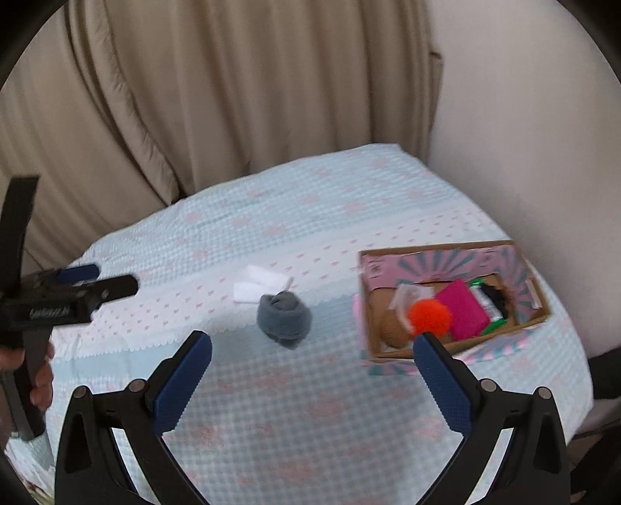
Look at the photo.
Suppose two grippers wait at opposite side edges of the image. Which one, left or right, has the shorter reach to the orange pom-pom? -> right
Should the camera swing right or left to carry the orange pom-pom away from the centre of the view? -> left
